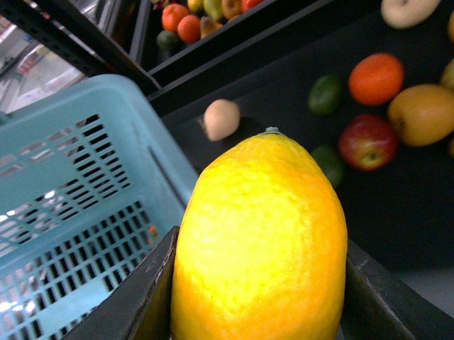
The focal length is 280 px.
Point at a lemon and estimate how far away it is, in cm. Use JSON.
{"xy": [259, 272], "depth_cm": 6.4}
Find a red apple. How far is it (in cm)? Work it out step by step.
Location: (369, 139)
Edges: (352, 120), (383, 166)
Size in the image = √((383 - 352)² + (166 - 120)²) = 55 px
Actual size ≈ 8.5 cm
Depth = focal length · actual size / size in the image = 280 · 8.5 / 55 = 43.3 cm
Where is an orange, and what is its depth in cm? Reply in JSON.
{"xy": [376, 79], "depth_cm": 46.3}
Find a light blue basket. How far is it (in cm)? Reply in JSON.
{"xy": [98, 180], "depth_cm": 35.1}
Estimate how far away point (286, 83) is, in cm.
64.9
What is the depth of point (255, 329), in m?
0.06
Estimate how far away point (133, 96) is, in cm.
26.8
